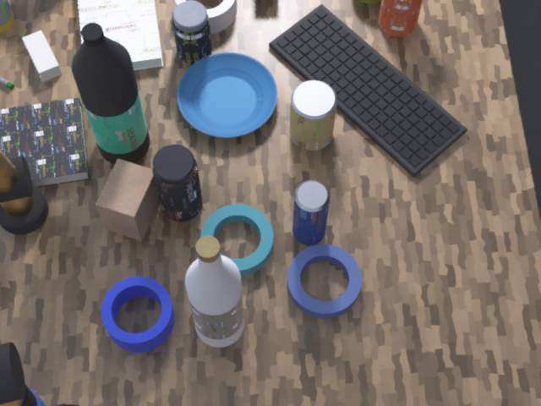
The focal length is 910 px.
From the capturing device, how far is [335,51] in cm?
160.2

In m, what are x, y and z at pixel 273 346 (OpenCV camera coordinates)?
(0.005, 0.219, 1.384)

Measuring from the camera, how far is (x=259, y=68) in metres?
1.582

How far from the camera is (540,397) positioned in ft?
4.428

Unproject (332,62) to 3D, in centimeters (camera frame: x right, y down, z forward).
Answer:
(10.9, -24.7, 159.2)

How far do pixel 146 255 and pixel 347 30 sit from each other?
545 millimetres

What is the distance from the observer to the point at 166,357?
4.516ft

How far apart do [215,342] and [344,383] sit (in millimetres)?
202

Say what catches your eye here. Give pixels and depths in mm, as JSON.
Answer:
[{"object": "bottle", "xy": [111, 96], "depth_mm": 1334}, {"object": "keyboard", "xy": [369, 90], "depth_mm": 1567}]

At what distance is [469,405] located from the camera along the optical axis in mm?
1345

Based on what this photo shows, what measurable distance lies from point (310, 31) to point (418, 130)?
27.1 centimetres

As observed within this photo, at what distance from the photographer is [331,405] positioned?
4.411 feet

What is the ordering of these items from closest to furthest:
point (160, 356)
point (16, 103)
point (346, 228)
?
point (160, 356) < point (346, 228) < point (16, 103)

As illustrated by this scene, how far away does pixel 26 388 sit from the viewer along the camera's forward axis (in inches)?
41.19

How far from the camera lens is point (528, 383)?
53.51 inches

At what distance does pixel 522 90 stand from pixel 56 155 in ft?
5.086

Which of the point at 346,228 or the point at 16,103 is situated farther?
the point at 16,103

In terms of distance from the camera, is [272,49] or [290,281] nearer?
[290,281]
